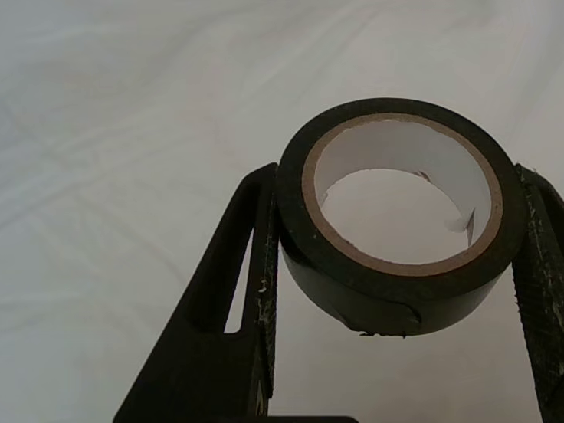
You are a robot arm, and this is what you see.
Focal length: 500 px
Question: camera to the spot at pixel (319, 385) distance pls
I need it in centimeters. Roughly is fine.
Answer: 16 cm

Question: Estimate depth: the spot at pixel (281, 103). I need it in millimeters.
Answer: 237 mm

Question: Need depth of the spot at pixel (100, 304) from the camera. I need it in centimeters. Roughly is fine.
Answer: 18 cm

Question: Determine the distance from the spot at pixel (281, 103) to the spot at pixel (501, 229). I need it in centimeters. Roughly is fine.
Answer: 16 cm

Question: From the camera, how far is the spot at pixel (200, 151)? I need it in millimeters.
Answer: 227 mm

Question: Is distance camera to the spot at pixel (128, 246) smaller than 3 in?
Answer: no

